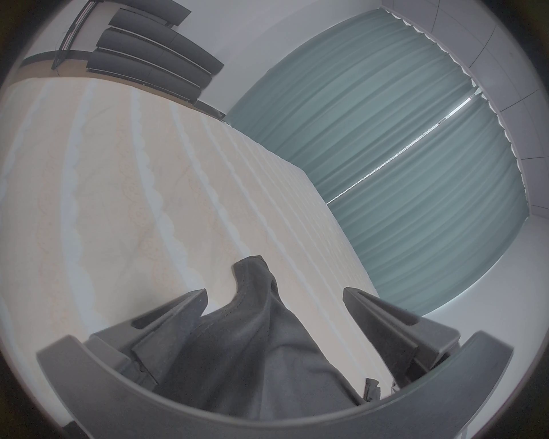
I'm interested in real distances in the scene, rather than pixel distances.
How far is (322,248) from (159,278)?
0.402 m

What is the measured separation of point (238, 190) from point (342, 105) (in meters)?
1.542

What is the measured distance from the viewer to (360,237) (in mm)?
1226

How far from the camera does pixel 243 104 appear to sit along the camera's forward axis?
5.110 ft

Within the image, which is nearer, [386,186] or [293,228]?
[293,228]

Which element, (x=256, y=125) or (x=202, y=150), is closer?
(x=202, y=150)

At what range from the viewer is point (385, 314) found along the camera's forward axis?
51 millimetres

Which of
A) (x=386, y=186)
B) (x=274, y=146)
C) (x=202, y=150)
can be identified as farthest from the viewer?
(x=274, y=146)

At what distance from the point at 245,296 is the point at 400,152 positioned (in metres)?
1.555

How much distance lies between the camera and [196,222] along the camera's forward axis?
0.476 ft

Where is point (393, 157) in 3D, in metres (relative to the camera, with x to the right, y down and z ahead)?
(1.041, -0.544, 1.011)

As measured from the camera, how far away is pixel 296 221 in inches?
14.53

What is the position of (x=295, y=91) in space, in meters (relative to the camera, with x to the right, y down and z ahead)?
(0.226, -1.378, 1.271)

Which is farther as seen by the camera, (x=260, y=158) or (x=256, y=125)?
(x=256, y=125)

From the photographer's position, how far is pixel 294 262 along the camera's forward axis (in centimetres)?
25.1

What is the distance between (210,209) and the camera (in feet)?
0.561

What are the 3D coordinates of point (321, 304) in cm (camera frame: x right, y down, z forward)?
(8.5, 15.3, 24.0)

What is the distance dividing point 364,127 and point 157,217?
1575mm

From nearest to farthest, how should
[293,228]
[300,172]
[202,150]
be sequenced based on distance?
1. [202,150]
2. [293,228]
3. [300,172]

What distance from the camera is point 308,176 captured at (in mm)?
1368

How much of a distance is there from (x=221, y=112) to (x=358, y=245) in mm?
2266

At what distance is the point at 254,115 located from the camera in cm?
153.3

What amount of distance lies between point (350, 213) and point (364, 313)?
134.3cm
